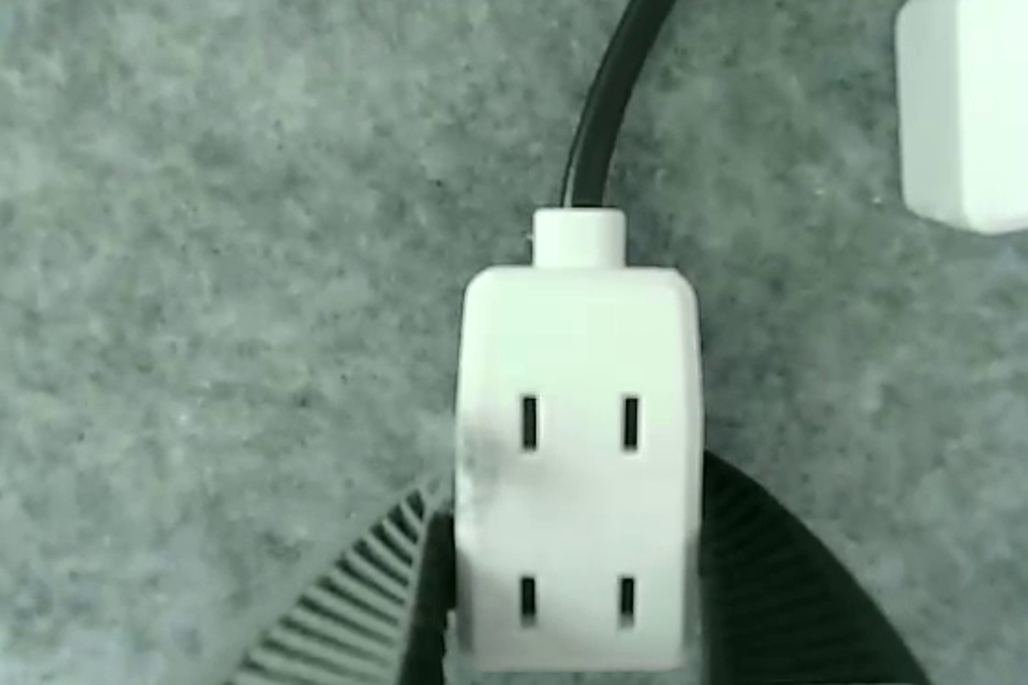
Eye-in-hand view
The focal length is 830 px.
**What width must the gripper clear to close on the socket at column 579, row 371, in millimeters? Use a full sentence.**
The width across the socket at column 579, row 371 works out to 29 millimeters.

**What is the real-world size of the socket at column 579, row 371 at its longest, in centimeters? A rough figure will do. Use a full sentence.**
A ruler laid along the socket at column 579, row 371 would read about 5 centimeters.

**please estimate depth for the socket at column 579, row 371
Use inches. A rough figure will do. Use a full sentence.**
The socket at column 579, row 371 is at a depth of 4 inches.

